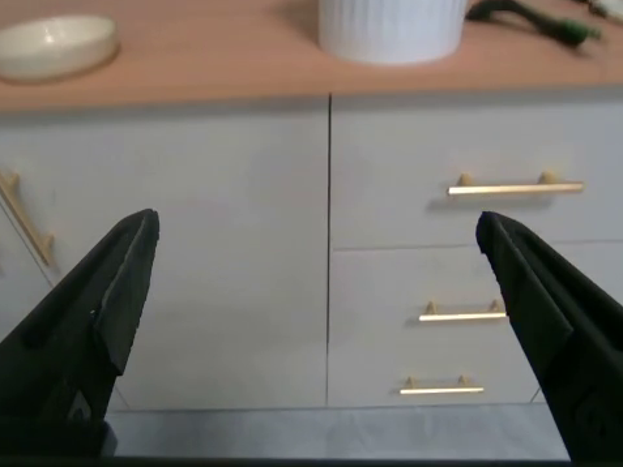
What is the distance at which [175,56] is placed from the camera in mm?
429

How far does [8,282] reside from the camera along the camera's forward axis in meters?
0.575

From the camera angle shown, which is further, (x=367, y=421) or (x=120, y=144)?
(x=367, y=421)

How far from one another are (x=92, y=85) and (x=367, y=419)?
2.543ft

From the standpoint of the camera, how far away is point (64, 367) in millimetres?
82

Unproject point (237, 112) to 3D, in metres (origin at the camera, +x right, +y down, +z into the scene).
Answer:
(-0.071, -0.115, 0.404)

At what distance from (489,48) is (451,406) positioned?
2.325 feet

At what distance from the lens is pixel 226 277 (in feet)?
1.848

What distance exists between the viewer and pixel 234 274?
559 millimetres

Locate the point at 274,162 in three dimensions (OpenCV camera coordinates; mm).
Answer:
(-38, -74, 444)

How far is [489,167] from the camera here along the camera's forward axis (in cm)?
46.5

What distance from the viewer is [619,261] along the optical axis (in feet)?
1.900

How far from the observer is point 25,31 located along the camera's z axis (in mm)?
439

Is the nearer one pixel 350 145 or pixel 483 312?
pixel 350 145

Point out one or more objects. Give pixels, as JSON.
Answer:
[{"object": "dish", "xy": [46, 46]}]

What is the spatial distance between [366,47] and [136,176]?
0.877 feet

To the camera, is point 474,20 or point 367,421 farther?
point 367,421

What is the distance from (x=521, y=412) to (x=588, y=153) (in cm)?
61.7
